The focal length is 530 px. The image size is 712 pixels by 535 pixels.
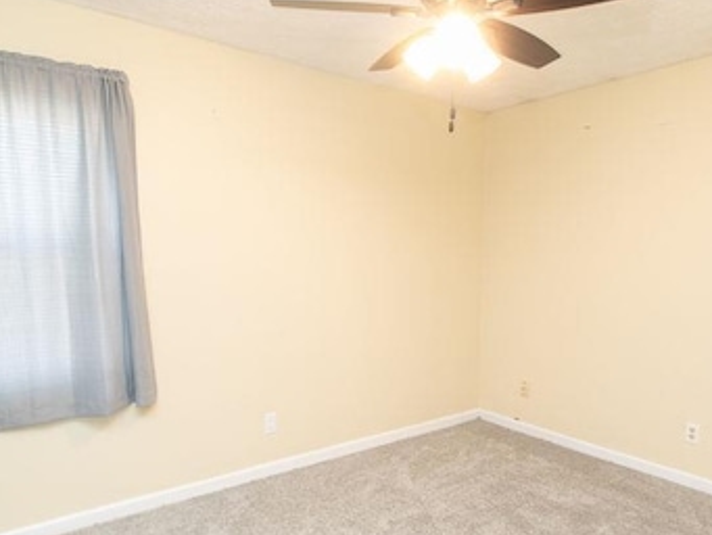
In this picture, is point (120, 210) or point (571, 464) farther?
point (571, 464)

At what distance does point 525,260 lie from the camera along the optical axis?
3695 mm

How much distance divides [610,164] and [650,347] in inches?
44.8

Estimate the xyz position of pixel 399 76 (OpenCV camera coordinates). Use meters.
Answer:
(0.29, -1.14, 3.28)

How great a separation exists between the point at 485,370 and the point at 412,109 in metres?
2.00

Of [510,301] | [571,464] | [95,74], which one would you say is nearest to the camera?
[95,74]

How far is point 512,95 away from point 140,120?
2.25m

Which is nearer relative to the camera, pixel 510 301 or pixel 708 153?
pixel 708 153

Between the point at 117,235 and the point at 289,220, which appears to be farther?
the point at 289,220

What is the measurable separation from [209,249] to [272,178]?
1.75 ft

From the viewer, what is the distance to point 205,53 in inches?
113

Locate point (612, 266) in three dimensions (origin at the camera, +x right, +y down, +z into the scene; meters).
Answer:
(1.60, 0.00, 3.15)

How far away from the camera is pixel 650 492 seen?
8.83 ft

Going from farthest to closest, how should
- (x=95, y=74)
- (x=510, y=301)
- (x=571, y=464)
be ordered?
(x=510, y=301) → (x=571, y=464) → (x=95, y=74)

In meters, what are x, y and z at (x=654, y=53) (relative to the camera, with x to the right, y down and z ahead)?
(1.57, -1.11, 2.70)

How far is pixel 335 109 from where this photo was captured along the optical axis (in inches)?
130

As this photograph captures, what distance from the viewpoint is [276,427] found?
10.3ft

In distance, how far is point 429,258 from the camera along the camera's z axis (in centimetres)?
376

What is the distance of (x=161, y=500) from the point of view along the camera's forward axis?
2.77 m

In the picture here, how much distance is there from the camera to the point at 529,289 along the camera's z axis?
12.0 feet

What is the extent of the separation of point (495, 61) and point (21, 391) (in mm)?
2353

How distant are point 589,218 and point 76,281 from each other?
2864 millimetres

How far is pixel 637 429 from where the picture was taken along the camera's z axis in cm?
300
